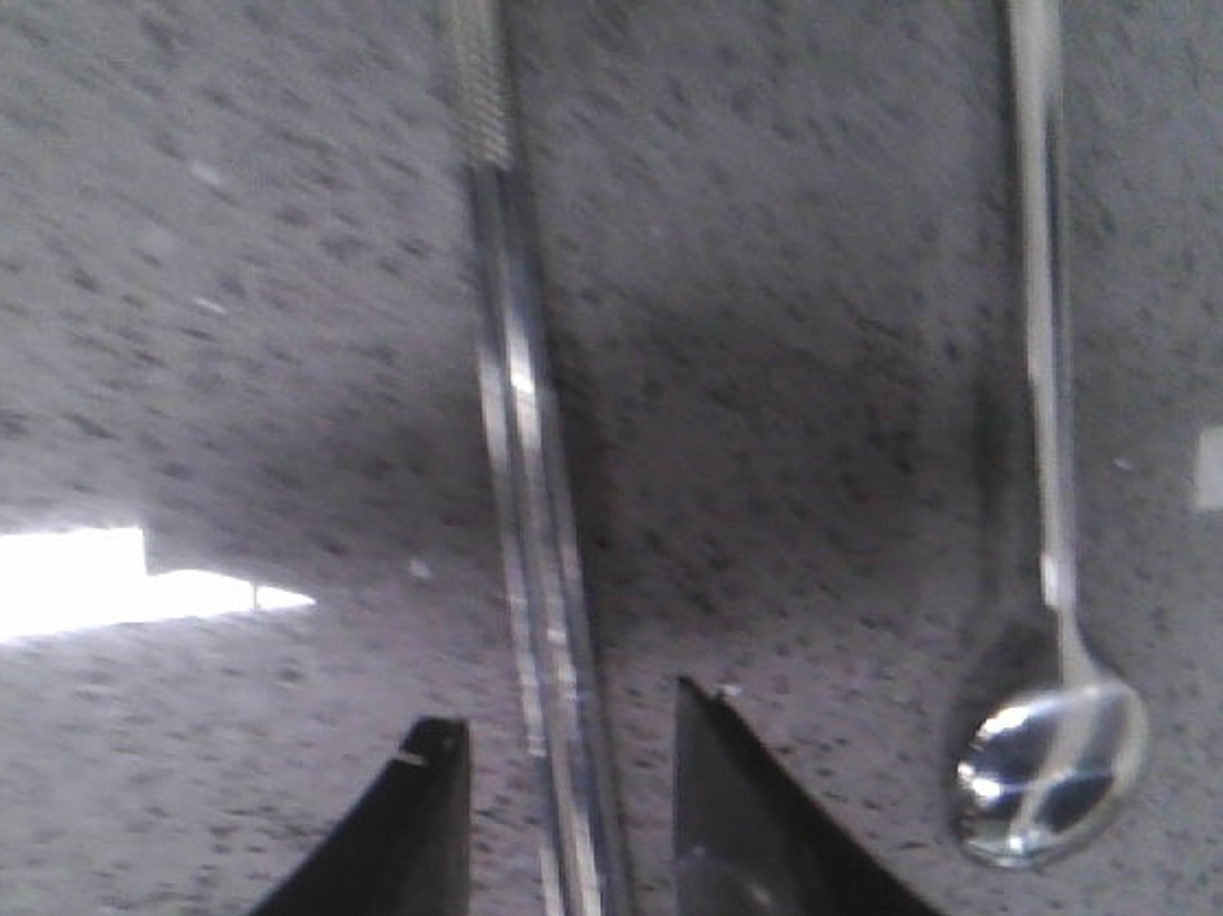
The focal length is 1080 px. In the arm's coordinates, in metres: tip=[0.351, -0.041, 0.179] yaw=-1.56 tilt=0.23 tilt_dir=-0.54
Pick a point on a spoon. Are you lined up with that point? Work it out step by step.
Spoon: at (1050, 765)
Where the gripper would land: (533, 626)
Offset right in the picture ≈ 0.093 m
Offset up in the picture ≈ -0.031 m
Picture right, in the arm's axes = (cos(yaw), sin(yaw)) = (cos(-1.56), sin(-1.56)) = (0.011, -1.000)
Picture up, in the arm's axes = (-sin(yaw), cos(yaw)) = (1.000, 0.011)
Move = offset right · picture right + offset up · picture up = 0.093 · (0.011, -1.000) + (-0.031) · (1.000, 0.011) = (-0.030, -0.093) m
Target = tip + move = (0.351, -0.041) + (-0.030, -0.093) = (0.321, -0.134) m
Length of the move = √((-0.030)² + (-0.093)²) = 0.098 m
Lined up (within 0.02 m)? 0.098 ≥ 0.02, so no
